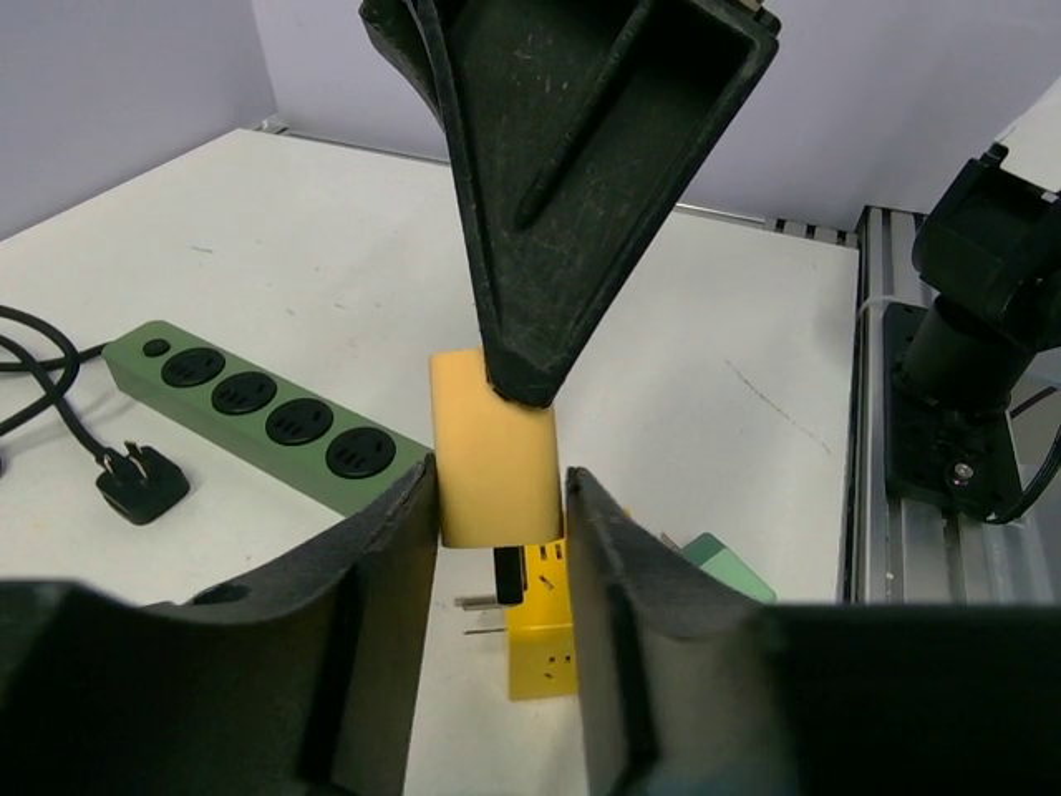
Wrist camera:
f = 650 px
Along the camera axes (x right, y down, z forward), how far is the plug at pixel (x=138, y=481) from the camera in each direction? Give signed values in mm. (-207, 42, 342)
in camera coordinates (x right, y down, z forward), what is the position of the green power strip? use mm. (-111, 25, 349)
